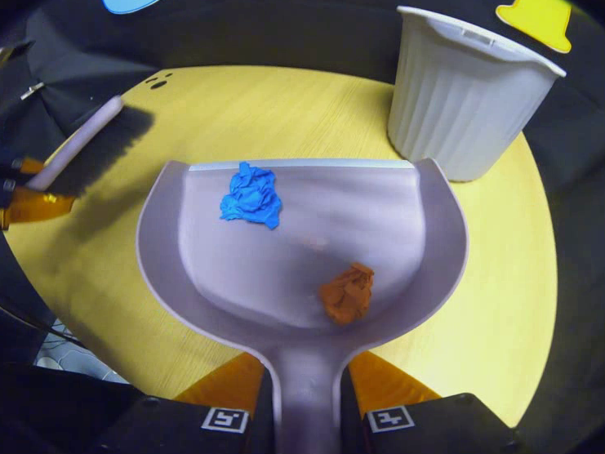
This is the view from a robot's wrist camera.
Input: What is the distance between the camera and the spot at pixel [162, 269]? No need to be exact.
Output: 15 cm
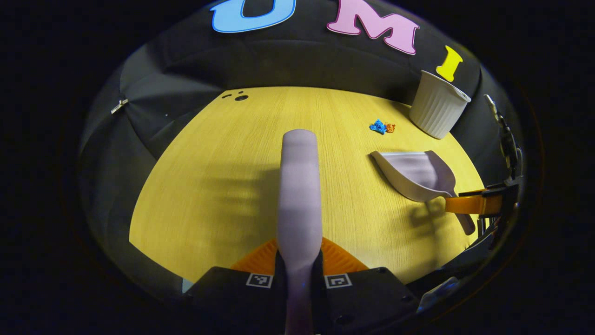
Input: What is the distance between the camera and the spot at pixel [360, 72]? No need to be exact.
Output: 42 cm
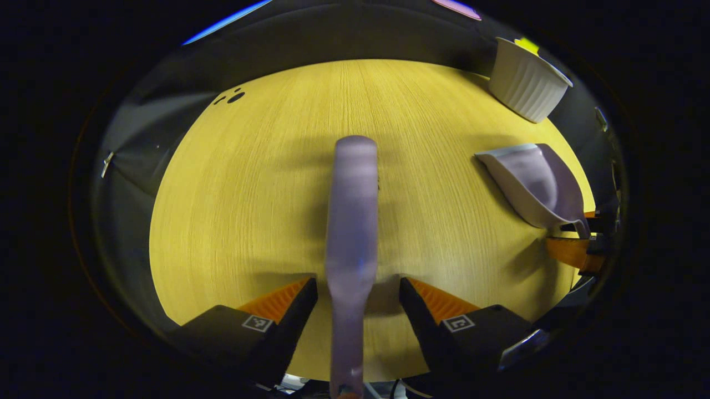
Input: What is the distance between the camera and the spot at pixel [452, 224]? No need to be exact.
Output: 15 cm
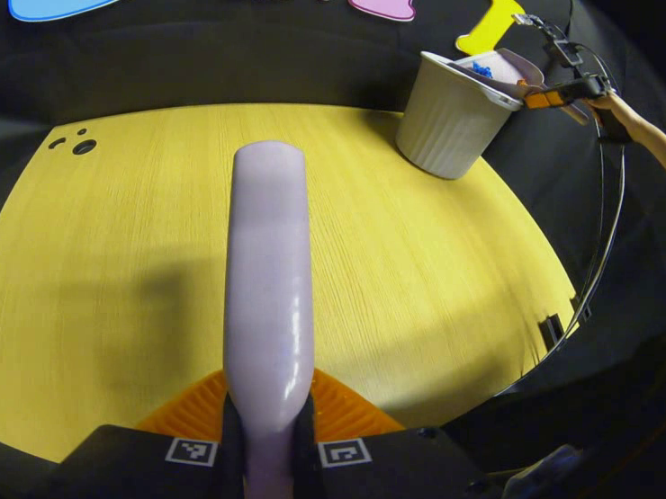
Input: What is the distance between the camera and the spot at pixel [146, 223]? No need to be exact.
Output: 31 cm
